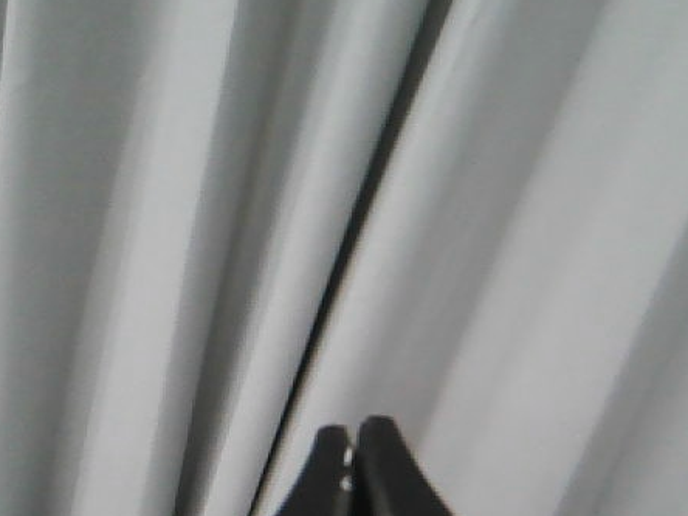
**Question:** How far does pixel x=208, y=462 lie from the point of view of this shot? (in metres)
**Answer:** 0.643 metres

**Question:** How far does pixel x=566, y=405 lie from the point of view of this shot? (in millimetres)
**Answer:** 568 millimetres

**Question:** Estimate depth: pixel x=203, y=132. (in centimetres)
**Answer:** 51.2 centimetres

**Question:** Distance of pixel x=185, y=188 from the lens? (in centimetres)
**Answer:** 53.1 centimetres

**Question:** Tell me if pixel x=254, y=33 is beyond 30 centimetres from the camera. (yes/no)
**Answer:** yes

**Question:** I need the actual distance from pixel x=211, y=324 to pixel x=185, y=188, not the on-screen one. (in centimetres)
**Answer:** 11.5 centimetres

